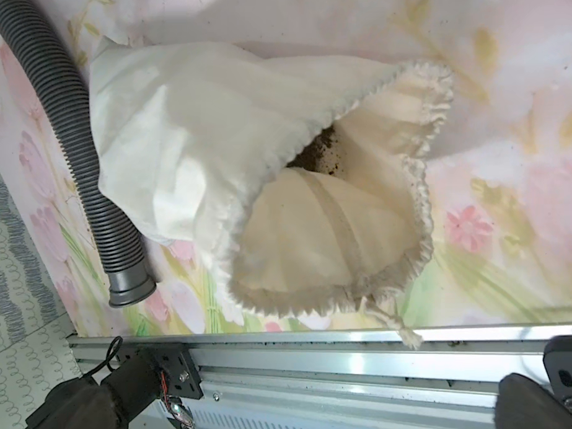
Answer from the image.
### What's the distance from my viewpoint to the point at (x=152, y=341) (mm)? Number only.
611

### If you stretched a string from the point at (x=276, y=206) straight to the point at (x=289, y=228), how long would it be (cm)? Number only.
1.3

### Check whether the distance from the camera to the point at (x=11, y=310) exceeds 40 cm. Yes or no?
Yes

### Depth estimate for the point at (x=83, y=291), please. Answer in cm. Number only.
69.8

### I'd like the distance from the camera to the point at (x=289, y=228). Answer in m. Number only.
0.214

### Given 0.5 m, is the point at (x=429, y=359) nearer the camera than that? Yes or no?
Yes

